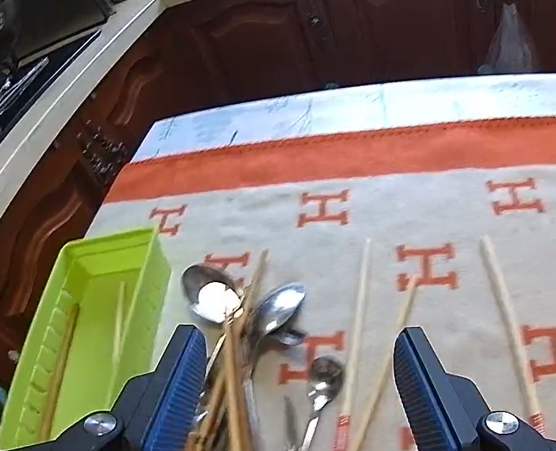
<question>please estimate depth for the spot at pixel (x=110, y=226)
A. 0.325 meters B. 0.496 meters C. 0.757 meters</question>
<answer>B</answer>
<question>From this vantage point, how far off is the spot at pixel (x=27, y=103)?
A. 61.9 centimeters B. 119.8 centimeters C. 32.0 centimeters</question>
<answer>A</answer>
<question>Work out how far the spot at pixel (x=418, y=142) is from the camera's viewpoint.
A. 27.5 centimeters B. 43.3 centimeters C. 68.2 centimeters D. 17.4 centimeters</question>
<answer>B</answer>
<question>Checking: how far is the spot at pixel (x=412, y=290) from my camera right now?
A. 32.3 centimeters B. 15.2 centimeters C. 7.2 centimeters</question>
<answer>A</answer>
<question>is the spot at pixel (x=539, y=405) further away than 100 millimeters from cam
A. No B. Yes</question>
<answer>B</answer>
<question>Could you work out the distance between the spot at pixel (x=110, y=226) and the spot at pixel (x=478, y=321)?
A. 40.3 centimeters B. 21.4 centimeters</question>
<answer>A</answer>
